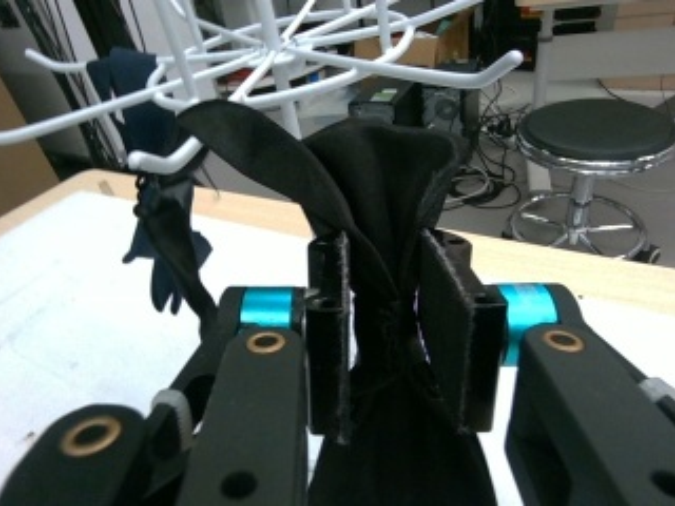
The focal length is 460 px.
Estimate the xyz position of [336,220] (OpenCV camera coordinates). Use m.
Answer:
(0.000, -0.007, 0.096)

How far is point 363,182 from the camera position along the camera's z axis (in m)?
0.098

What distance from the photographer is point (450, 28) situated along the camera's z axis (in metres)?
2.289

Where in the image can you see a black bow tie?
(376,201)

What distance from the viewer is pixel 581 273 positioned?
0.362 m

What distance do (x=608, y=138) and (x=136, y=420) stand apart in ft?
3.556

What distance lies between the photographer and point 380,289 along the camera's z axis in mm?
96

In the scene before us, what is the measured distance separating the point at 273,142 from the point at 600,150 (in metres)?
0.979

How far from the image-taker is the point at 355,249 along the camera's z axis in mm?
95

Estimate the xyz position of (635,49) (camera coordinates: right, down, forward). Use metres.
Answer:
(0.945, -0.645, 1.439)

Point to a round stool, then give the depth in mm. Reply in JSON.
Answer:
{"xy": [595, 138], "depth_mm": 941}

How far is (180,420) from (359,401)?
0.042 metres

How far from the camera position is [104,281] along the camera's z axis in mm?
422

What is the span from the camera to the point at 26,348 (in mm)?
364

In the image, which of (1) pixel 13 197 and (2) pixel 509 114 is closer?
(1) pixel 13 197

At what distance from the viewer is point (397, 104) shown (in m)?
1.484

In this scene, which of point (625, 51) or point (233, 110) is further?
point (625, 51)

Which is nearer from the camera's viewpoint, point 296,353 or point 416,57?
point 296,353

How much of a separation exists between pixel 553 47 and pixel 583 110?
0.573 meters
